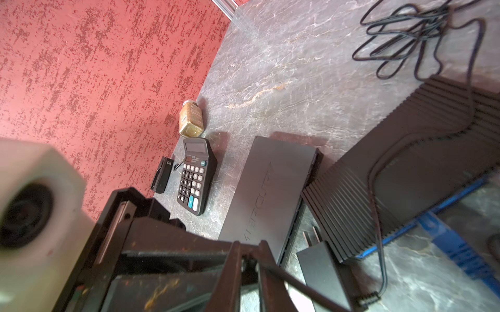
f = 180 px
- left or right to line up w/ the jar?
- Left.
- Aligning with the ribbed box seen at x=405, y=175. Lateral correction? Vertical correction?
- 11.7 centimetres to the right, 1.5 centimetres up.
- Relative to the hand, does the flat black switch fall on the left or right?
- Right.
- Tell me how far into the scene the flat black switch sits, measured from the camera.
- 22.1 centimetres.
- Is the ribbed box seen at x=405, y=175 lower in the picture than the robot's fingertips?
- No.
